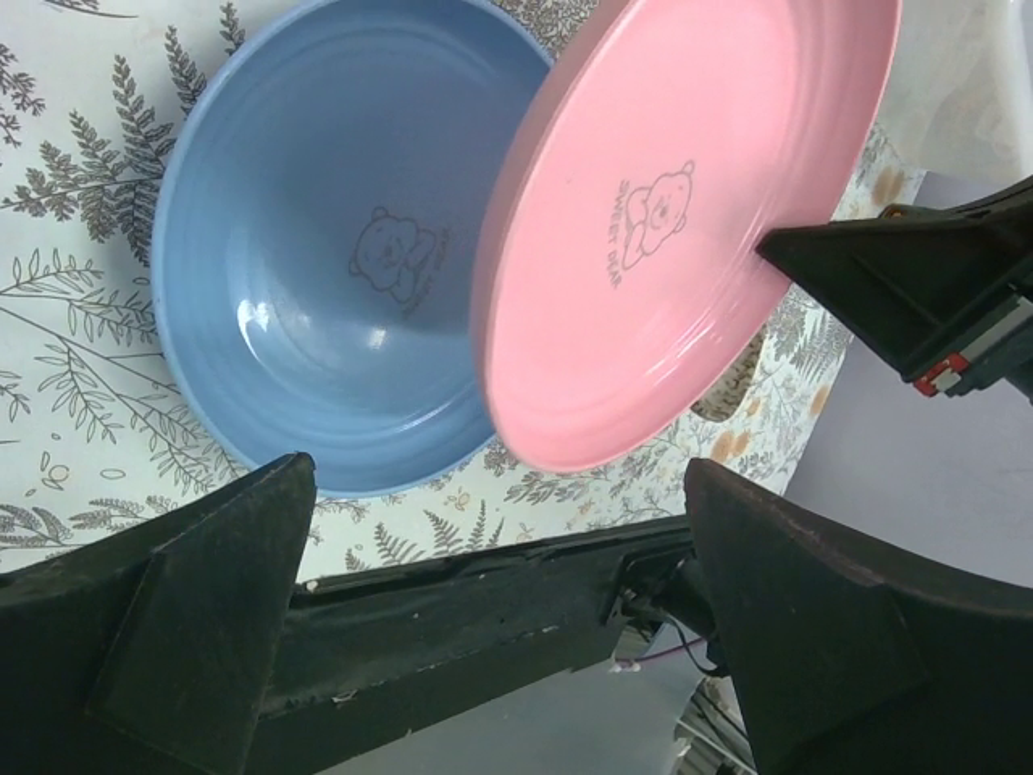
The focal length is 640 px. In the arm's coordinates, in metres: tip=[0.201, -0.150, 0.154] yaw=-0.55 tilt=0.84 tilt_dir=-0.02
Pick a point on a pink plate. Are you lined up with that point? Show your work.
Pink plate: pixel (694, 125)
Going straight down, the gripper lands at: (246, 316)
Offset right in the picture ≈ 0.120 m
Offset up in the picture ≈ 0.066 m
Picture right, in the arm's axes = (cos(yaw), sin(yaw)) = (cos(-0.55), sin(-0.55)) = (0.853, -0.523)
Picture up, in the arm's axes = (-sin(yaw), cos(yaw)) = (0.523, 0.853)
Move = offset right * picture right + offset up * picture up = 0.120 * (0.853, -0.523) + 0.066 * (0.523, 0.853) = (0.137, -0.006) m
Goal = tip + move = (0.201, -0.150) + (0.137, -0.006) = (0.338, -0.156) m
Length of the move = sqrt(0.137^2 + (-0.006)^2) = 0.137 m
Lined up (within 0.02 m)? 0.137 >= 0.02, so no
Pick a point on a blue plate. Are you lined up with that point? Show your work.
Blue plate: pixel (339, 154)
Going straight down, the gripper lands at: (246, 316)
Offset right in the picture ≈ 0.046 m
Offset up in the picture ≈ 0.054 m
Picture right, in the arm's axes = (cos(yaw), sin(yaw)) = (cos(-0.55), sin(-0.55)) = (0.853, -0.523)
Picture up, in the arm's axes = (-sin(yaw), cos(yaw)) = (0.523, 0.853)
Move = offset right * picture right + offset up * picture up = 0.046 * (0.853, -0.523) + 0.054 * (0.523, 0.853) = (0.067, 0.022) m
Goal = tip + move = (0.201, -0.150) + (0.067, 0.022) = (0.268, -0.128) m
Length of the move = sqrt(0.067^2 + 0.022^2) = 0.071 m
Lined up (within 0.02 m)? 0.071 >= 0.02, so no
